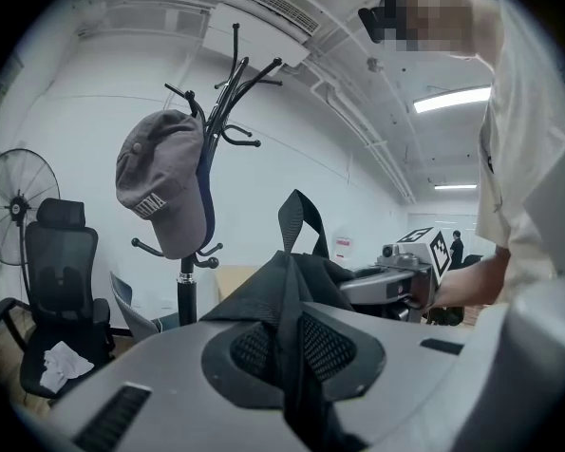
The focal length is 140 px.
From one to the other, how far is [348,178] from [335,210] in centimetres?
69.5

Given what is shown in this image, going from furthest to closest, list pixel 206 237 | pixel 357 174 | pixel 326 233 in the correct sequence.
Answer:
pixel 357 174
pixel 326 233
pixel 206 237

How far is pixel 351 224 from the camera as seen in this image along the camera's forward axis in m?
2.399

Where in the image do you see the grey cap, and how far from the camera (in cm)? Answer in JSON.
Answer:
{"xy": [162, 189], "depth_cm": 17.0}

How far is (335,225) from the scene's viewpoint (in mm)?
2135

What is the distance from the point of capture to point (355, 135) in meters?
2.396

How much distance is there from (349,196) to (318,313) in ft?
8.494

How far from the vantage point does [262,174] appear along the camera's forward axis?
1.444 metres

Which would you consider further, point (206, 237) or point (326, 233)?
point (326, 233)

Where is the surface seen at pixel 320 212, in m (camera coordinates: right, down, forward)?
(0.526, -0.192, 1.939)

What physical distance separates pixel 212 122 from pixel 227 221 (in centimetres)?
104.7

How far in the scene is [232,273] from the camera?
110.6cm

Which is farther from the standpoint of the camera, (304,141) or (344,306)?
(304,141)

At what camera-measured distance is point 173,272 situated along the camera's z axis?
100.6 cm

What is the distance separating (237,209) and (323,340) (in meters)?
1.349

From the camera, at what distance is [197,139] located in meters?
0.212

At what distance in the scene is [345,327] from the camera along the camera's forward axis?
0.064m

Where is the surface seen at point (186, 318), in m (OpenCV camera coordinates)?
(-0.251, 0.241, 0.293)
